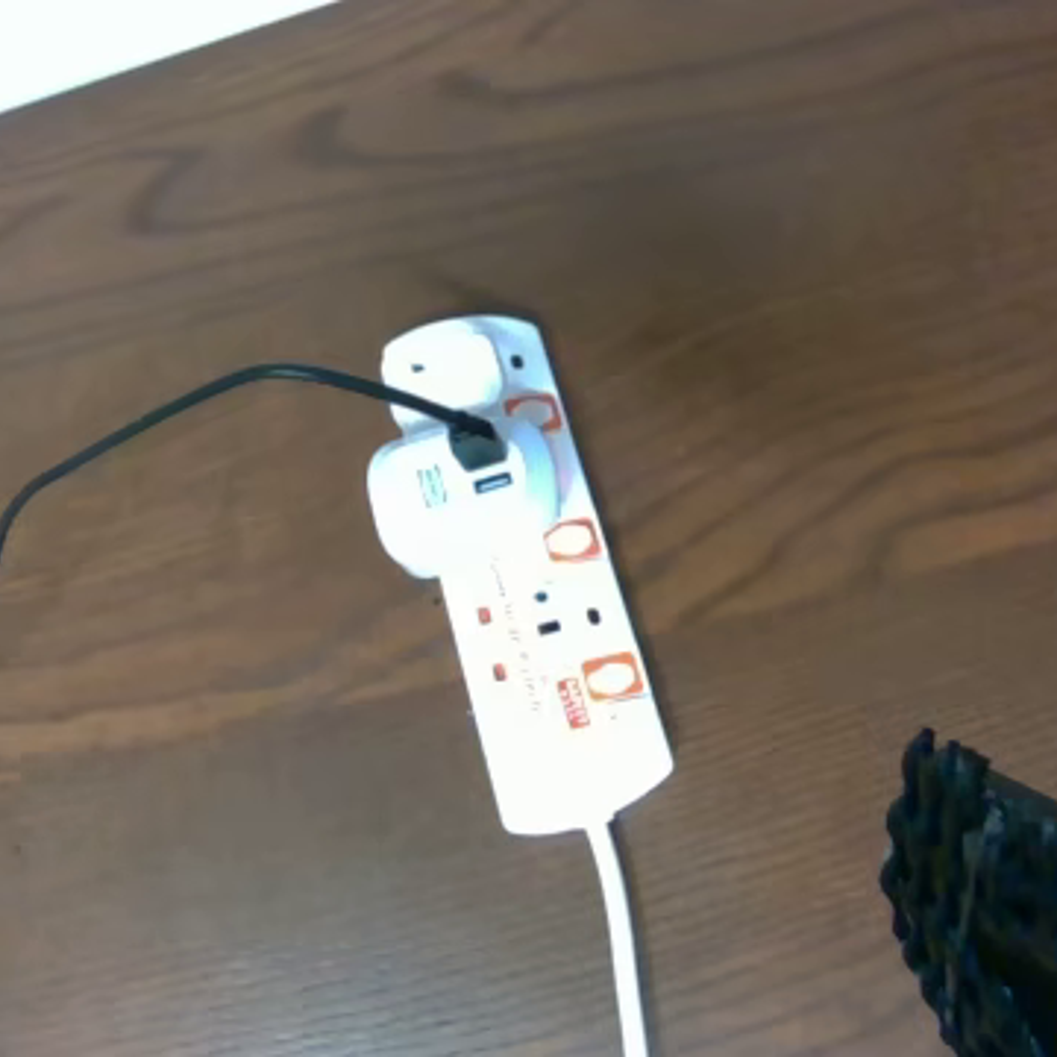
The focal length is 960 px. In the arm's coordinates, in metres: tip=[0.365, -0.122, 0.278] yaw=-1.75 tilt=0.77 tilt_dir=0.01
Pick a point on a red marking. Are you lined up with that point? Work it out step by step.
Red marking: pixel (568, 685)
Where the gripper would land if lowered straight down: (520, 851)
Error right in the picture: about 0.020 m
Error up in the picture: about 0.058 m
Picture right, in the arm's axes = (cos(yaw), sin(yaw)) = (cos(-1.75), sin(-1.75)) = (-0.178, -0.984)
Picture up, in the arm's axes = (-sin(yaw), cos(yaw)) = (0.984, -0.178)
Move = error right * picture right + error up * picture up = 0.020 * (-0.178, -0.984) + 0.058 * (0.984, -0.178) = (0.054, -0.030) m
New position = tip + move = (0.365, -0.122) + (0.054, -0.030) = (0.419, -0.152) m
Distance to move = sqrt(0.054^2 + (-0.030)^2) = 0.062 m
Lined up (within 0.02 m)? 0.062 >= 0.02, so no
